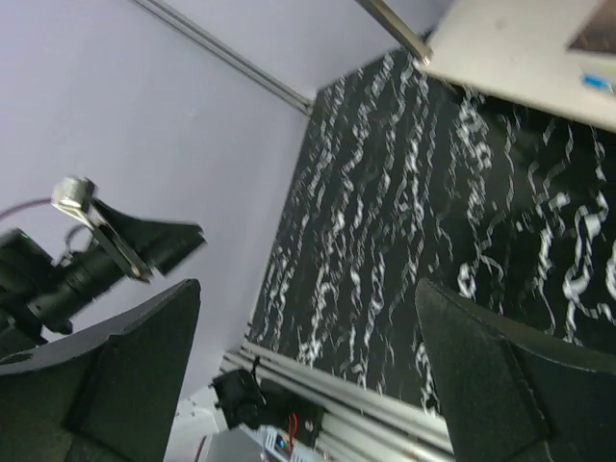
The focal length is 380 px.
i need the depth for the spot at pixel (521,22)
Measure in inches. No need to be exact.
The depth is 20 inches.

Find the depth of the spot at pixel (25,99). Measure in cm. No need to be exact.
Approximately 73 centimetres.

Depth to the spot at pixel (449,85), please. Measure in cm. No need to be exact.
About 67 centimetres from the camera.

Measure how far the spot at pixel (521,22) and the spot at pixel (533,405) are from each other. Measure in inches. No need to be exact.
Approximately 23 inches.

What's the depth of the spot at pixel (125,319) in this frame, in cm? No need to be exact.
Around 10 centimetres.

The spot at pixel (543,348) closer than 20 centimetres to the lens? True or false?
true

